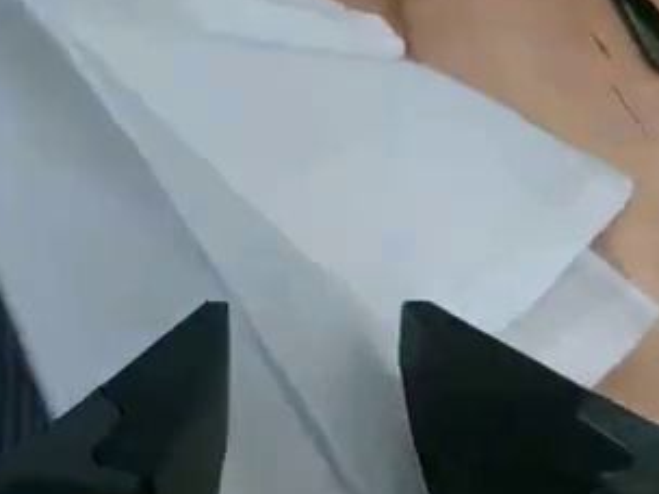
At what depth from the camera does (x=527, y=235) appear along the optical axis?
0.219 metres

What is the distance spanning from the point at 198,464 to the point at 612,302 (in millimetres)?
178

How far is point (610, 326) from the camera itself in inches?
8.64

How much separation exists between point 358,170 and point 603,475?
0.159 meters

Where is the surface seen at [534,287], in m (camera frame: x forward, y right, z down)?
(0.210, 0.057, 0.011)

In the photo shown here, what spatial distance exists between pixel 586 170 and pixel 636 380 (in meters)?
0.076

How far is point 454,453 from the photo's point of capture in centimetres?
8.8

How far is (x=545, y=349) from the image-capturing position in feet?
0.676

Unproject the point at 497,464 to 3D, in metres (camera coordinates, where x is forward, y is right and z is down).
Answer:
(0.078, 0.017, 0.023)

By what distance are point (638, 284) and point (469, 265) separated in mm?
65

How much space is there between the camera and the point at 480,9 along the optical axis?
0.328 m

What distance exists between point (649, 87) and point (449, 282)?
0.499 ft

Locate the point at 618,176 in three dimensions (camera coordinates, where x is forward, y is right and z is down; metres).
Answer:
(0.260, 0.101, -0.025)

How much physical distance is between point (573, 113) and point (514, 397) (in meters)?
0.233

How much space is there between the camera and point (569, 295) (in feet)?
0.706

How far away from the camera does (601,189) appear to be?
0.251m

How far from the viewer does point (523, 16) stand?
326mm

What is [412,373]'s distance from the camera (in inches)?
3.98
